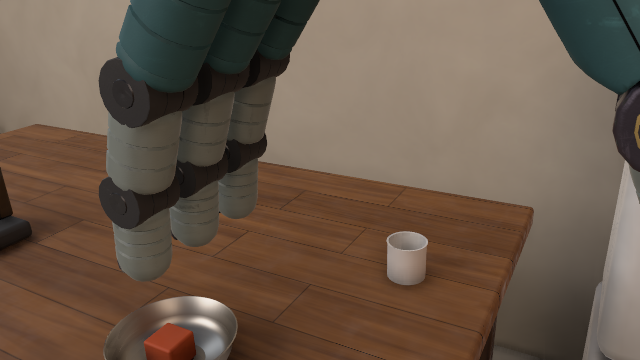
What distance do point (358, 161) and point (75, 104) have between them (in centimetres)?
160.5

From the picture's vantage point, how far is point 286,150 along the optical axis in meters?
2.157

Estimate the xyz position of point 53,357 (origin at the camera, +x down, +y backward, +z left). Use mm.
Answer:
(261, -778, 392)

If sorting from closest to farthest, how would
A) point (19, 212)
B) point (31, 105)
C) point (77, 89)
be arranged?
point (19, 212), point (77, 89), point (31, 105)

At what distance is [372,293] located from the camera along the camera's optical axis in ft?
2.961

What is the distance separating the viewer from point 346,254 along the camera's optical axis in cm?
102.7

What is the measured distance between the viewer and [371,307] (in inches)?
34.08

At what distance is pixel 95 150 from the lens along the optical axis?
1686mm

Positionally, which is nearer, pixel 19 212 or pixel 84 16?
pixel 19 212

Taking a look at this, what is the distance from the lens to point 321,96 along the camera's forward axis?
1.989 meters

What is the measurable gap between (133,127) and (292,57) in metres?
1.835

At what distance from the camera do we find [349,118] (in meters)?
1.963

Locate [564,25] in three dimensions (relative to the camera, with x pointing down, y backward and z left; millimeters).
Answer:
(-46, -159, -73)

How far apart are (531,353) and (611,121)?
0.897 meters

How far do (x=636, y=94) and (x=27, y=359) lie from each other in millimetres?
862

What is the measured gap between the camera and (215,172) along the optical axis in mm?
272

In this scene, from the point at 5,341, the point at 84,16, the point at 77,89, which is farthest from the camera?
the point at 77,89

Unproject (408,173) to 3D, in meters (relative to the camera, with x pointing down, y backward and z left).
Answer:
(-0.024, -1.923, -0.322)

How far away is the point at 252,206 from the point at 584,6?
21.2 cm

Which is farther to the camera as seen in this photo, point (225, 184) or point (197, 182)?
point (225, 184)

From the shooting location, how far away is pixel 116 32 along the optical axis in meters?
2.397

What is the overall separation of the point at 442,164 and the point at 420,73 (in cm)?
32.5

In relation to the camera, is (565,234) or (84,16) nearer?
(565,234)
